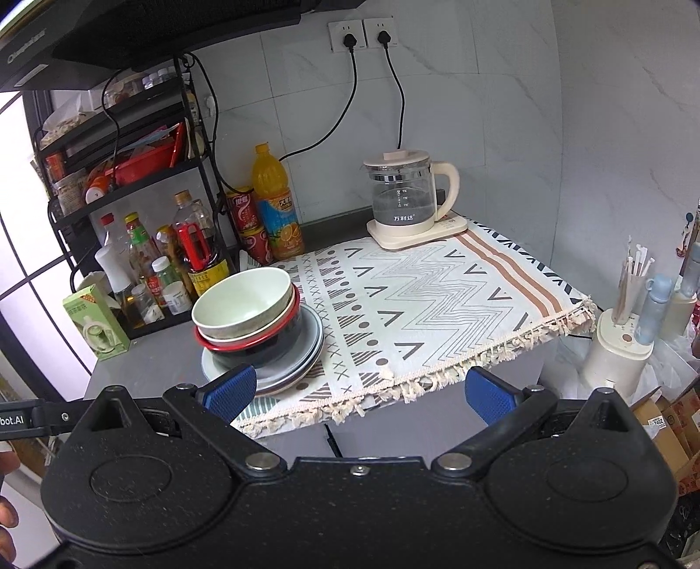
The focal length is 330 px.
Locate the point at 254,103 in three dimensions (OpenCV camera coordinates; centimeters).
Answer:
(-23.6, -42.0, 62.2)

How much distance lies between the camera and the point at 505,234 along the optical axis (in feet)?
3.417

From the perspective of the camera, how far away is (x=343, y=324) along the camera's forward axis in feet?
1.755

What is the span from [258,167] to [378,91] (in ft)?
1.136

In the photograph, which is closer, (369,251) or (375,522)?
(375,522)

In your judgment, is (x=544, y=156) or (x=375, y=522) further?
(x=544, y=156)

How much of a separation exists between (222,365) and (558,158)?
3.952 ft

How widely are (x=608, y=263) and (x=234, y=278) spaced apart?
1.148 meters

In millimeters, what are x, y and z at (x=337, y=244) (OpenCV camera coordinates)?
(-53, -109, 774)

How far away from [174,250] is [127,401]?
2.045ft

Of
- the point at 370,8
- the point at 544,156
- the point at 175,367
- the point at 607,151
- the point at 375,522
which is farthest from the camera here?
the point at 544,156

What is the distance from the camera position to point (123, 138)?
52.1 cm

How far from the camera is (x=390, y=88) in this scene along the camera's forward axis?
0.691m

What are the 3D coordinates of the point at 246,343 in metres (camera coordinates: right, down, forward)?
(-0.137, 0.065, 0.376)

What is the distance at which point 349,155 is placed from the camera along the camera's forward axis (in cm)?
75.8

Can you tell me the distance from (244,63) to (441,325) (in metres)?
0.681

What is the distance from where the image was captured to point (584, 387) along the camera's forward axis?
2.461 feet

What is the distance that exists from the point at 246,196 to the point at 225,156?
11.6 centimetres

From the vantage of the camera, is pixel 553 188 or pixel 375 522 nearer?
pixel 375 522

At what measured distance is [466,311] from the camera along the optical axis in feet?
1.670

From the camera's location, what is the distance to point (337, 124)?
2.322ft

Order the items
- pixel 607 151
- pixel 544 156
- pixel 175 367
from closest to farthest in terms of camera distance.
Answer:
pixel 175 367
pixel 607 151
pixel 544 156

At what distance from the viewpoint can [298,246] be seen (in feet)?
2.461
